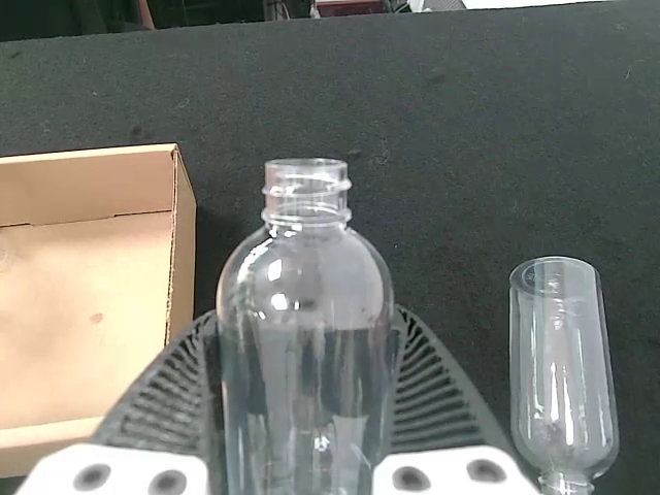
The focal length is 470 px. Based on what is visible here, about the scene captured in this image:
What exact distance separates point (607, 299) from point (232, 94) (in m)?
0.27

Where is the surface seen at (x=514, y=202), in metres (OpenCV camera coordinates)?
(0.114, -0.025, 0.280)

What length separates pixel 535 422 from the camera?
0.18 metres

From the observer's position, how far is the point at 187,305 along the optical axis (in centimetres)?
23.0

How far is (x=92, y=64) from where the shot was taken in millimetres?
368

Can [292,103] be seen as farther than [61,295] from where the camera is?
Yes

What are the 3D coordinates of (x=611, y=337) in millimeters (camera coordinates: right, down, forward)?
(143, 46, 233)

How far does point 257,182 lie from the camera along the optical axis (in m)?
0.30

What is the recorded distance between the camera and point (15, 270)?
266 millimetres

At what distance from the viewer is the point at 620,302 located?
0.798 ft

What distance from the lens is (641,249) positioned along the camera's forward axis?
0.26m

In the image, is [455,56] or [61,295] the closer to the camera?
[61,295]

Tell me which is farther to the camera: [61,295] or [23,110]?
[23,110]

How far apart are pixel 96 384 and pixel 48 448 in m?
0.05

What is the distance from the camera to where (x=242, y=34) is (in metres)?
0.38

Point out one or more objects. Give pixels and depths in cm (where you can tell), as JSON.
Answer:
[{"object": "box", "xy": [186, 249], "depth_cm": 24.2}, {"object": "upright clear bottle", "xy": [304, 309]}]

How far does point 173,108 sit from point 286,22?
0.415ft

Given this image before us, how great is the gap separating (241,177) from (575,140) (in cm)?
21.7
